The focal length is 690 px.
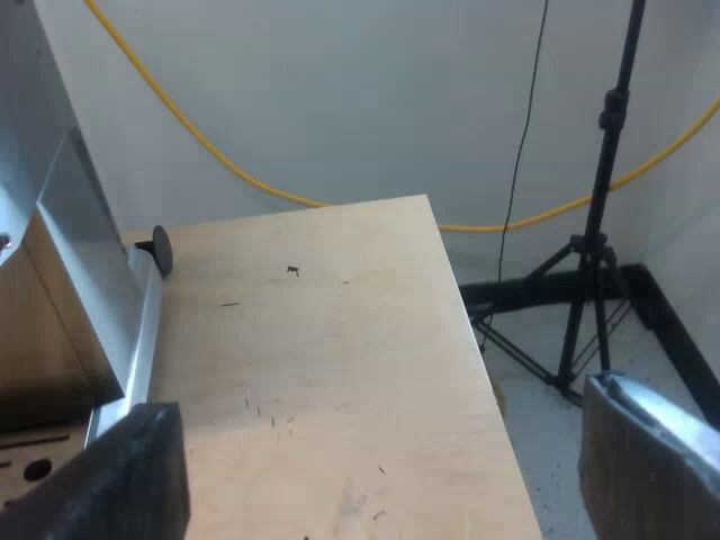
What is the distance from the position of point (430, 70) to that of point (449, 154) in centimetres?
18.1

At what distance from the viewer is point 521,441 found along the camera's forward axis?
1413 millimetres

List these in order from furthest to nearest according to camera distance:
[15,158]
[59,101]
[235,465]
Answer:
[235,465] → [59,101] → [15,158]

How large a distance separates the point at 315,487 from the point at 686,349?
1.21 m

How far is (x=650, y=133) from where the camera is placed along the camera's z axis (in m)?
1.34

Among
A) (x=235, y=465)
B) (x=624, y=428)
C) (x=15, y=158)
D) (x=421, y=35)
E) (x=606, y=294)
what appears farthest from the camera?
(x=606, y=294)

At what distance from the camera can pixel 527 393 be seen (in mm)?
1503

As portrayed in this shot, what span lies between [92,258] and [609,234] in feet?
4.24

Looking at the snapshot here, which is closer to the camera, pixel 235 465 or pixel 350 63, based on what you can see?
pixel 235 465

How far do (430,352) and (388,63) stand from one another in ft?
2.31

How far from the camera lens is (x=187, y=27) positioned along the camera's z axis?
3.485 feet

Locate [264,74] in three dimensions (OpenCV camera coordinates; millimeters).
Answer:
(-173, -342, 1134)

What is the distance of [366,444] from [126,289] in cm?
23.2

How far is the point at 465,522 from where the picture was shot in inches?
19.19

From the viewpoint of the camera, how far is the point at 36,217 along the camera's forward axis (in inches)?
16.55

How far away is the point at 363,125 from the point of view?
123.3 centimetres

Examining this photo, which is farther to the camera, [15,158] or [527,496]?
[527,496]

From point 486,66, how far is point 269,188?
443mm

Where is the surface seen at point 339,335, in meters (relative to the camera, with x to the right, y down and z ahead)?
(-0.028, 0.049, 0.629)

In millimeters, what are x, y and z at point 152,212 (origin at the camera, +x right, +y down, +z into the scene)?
(-400, -130, 1268)

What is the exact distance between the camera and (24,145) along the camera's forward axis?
1.340 feet

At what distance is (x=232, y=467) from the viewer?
1.746ft

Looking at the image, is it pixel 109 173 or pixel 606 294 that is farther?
pixel 606 294
